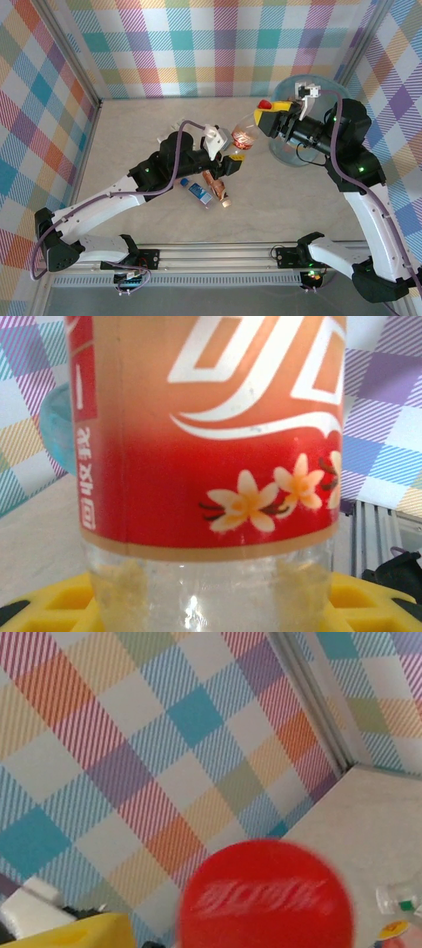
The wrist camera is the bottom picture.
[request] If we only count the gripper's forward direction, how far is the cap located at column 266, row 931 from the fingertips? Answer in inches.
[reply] 0.4
